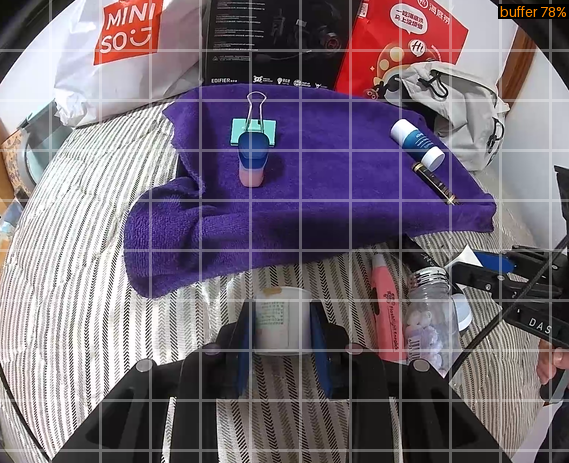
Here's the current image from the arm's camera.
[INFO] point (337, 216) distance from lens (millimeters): 126
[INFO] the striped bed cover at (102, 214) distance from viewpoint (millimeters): 143
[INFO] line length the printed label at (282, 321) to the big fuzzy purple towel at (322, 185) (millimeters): 125
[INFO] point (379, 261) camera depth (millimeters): 148
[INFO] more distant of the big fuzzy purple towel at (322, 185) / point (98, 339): big fuzzy purple towel at (322, 185)
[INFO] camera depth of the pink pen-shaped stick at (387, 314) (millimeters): 123
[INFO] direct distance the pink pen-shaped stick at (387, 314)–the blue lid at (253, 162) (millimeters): 131
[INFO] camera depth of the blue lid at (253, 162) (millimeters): 147
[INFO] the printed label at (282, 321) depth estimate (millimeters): 97
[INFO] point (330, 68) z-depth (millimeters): 291
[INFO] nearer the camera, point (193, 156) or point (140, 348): point (140, 348)
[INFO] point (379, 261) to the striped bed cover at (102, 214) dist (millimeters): 222
